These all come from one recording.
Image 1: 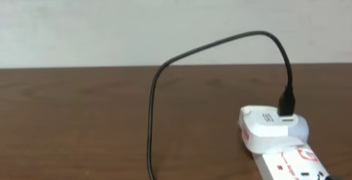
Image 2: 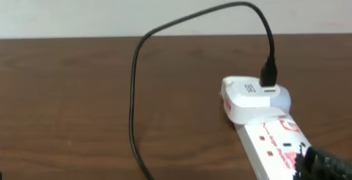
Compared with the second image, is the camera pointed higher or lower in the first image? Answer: higher
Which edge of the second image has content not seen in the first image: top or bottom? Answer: bottom
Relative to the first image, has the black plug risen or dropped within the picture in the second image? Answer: risen
